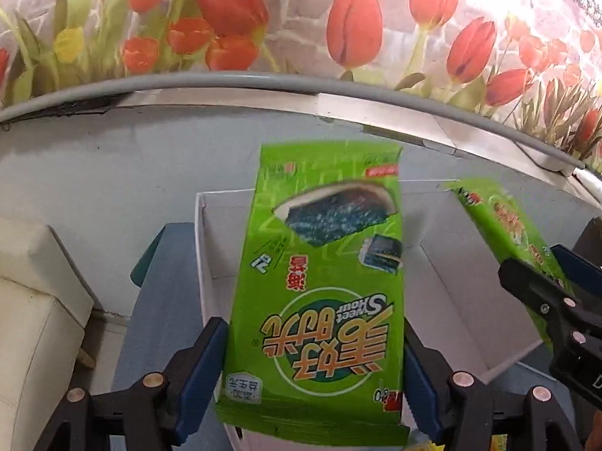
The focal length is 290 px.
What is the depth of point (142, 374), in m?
0.222
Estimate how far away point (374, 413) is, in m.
0.086
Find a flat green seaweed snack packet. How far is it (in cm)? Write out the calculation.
Location: (320, 297)
Edge pixels: (233, 295), (403, 293)
Size in the image = sqrt((403 - 233)^2 + (295 - 293)^2) = 170 px
True size ≈ 6.7 cm
Depth = focal length * true size / size in the image = 290 * 6.7 / 170 = 11.4 cm
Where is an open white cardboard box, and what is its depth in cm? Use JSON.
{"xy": [452, 297], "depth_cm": 33.8}
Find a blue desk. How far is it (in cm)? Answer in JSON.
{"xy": [164, 325], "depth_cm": 26.0}
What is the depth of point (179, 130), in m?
0.338
